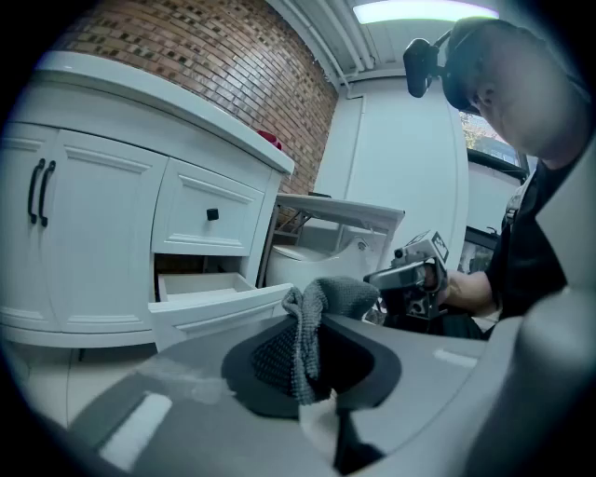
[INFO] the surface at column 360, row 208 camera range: 582 millimetres
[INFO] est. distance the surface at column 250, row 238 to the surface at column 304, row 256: 366 millimetres
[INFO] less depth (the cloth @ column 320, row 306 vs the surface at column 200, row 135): the cloth @ column 320, row 306
